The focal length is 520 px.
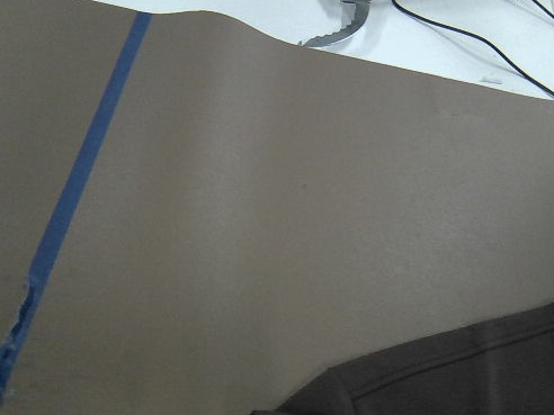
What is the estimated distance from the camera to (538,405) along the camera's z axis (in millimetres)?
253

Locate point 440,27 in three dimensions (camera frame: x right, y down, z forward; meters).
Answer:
(0.181, -0.199, 0.582)

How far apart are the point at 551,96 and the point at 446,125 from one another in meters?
0.28

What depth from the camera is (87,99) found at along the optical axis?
313mm

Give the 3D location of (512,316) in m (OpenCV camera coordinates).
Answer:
(0.129, 0.059, 0.278)

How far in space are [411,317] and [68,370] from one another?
6.58 inches

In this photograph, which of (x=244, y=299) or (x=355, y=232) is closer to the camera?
(x=244, y=299)

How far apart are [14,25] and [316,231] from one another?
229mm

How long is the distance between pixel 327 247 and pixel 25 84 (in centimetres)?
19.8

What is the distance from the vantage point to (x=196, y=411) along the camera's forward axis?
0.753ft

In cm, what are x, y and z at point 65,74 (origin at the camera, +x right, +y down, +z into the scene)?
(-12.5, -7.9, 32.1)

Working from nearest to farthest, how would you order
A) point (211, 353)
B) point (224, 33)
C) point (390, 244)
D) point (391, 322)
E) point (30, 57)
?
point (211, 353) → point (391, 322) → point (390, 244) → point (30, 57) → point (224, 33)

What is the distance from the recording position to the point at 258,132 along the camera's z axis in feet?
1.05

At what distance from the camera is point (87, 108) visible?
31.0cm

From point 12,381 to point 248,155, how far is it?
0.17 meters

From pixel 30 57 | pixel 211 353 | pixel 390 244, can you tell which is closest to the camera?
pixel 211 353

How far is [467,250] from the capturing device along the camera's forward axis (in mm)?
297

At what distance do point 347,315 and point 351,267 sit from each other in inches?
1.11

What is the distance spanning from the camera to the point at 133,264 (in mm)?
262

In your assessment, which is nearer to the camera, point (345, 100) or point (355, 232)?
point (355, 232)

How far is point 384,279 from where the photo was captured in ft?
0.92

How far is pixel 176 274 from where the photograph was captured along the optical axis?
26.2 cm
